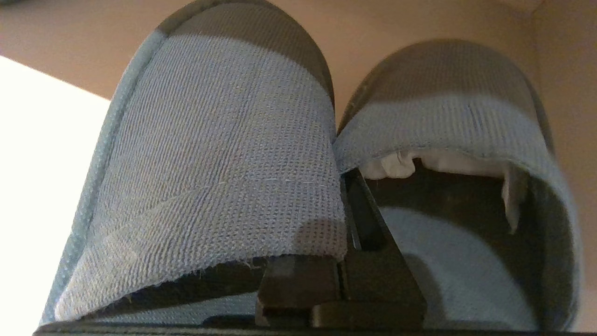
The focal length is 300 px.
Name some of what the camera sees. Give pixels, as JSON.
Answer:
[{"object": "slippers", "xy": [223, 177]}]

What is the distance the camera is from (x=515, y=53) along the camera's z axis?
42.5 centimetres
